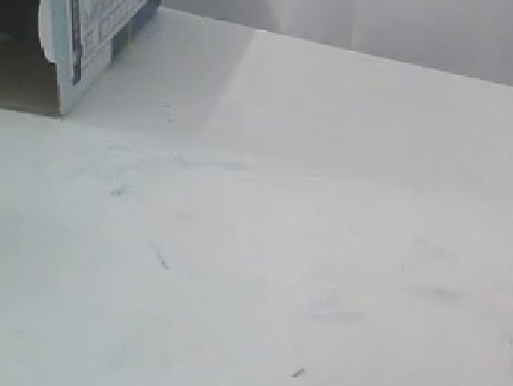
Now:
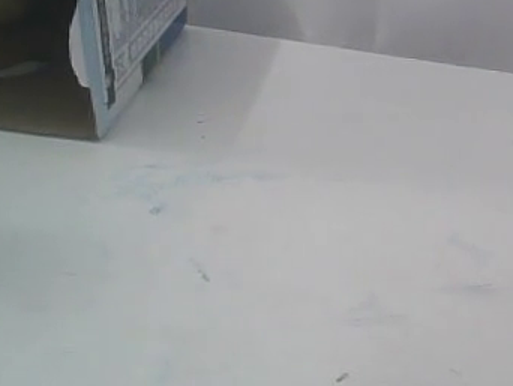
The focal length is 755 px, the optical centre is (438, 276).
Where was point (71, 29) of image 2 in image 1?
[41, 1]
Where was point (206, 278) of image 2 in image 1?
[166, 265]
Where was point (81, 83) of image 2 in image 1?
[48, 57]
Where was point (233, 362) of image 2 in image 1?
[189, 353]
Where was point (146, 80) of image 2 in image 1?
[114, 59]
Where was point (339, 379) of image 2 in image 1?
[297, 375]
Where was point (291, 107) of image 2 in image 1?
[263, 98]
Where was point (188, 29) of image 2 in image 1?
[161, 11]
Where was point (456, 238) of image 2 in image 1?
[423, 240]
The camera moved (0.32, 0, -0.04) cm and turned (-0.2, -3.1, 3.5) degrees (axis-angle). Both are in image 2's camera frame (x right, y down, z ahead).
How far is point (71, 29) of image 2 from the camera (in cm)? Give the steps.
Match in image 1: (41, 1)
Lens distortion: small
Without the rotation = (41, 1) rotated by (0.2, 3.1, -3.5) degrees = (76, 28)
Parallax in x = 76 - 71 = 5 px, too small to triangulate
Depth: about 44.4 cm
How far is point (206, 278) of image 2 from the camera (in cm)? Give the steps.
Match in image 1: (166, 265)
Lens distortion: small
Without the rotation = (166, 265) rotated by (0.2, 3.1, -3.5) degrees = (211, 278)
Parallax in x = 211 - 206 = 5 px, too small to triangulate
Depth: about 40.3 cm
